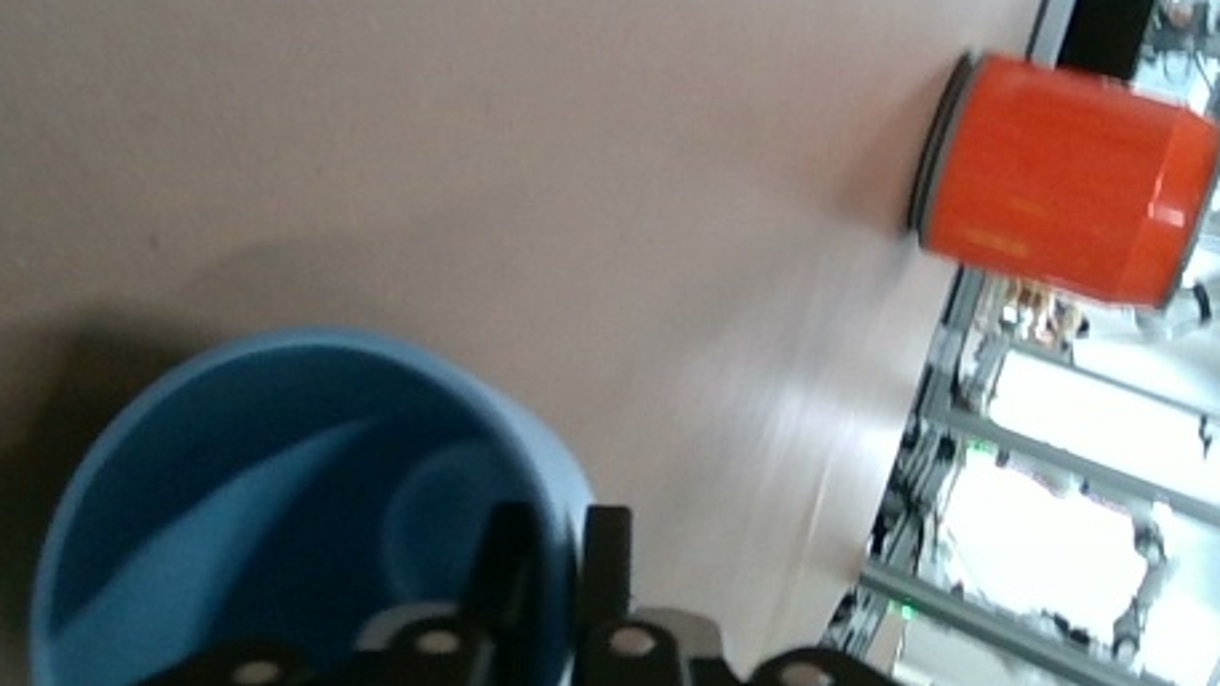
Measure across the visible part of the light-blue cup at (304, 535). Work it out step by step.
Actual size: about 7.4 cm
Opposite edges: (58, 515), (574, 558)
Size in pixels = sqrt((574 - 58)^2 + (558 - 515)^2) = 518 px
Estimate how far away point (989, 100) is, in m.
0.833
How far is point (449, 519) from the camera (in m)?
0.216
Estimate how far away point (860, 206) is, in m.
0.682
